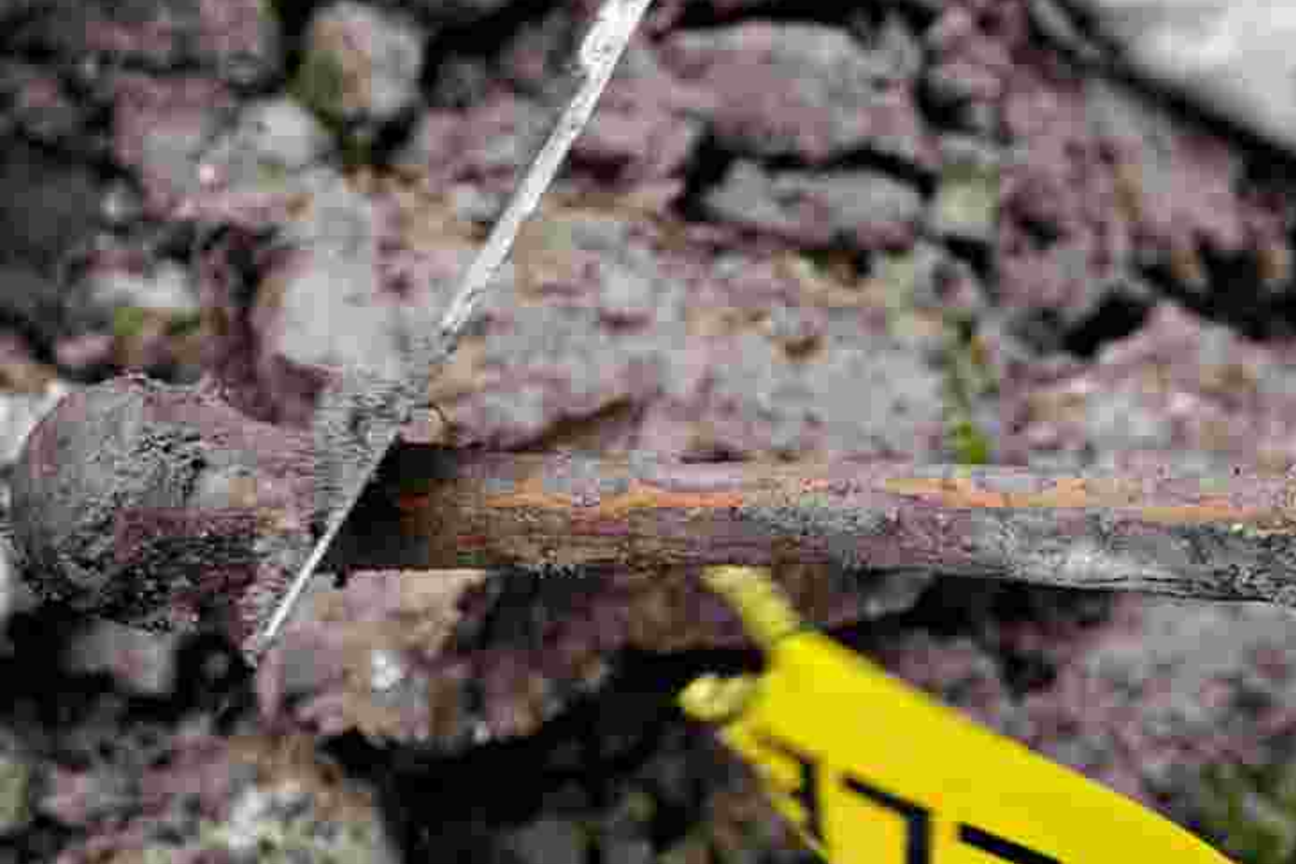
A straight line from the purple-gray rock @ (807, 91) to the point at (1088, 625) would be 4.7 inches long.
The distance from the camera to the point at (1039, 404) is 15.4 inches.
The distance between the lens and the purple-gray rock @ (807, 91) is 15.1 inches.
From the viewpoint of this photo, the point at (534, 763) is 13.8 inches away.
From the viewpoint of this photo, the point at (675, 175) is 14.9 inches away.
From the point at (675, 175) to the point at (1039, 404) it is 3.4 inches.
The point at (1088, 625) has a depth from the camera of 15.2 inches.
